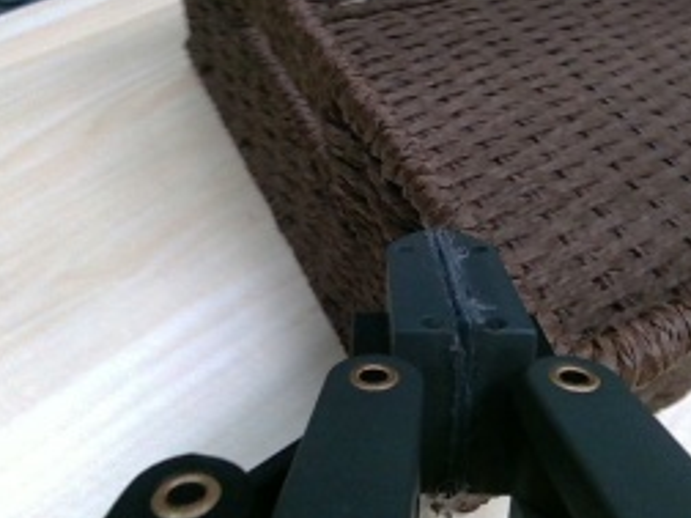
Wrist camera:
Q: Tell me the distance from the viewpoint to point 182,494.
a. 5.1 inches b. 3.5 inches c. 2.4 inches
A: c
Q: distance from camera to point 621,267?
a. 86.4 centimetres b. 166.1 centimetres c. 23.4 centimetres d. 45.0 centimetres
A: c
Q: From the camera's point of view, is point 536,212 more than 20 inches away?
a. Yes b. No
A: b
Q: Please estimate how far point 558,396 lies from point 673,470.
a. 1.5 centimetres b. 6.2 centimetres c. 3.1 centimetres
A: a
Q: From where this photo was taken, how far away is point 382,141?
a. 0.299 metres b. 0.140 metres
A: b
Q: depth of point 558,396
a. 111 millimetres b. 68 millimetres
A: b
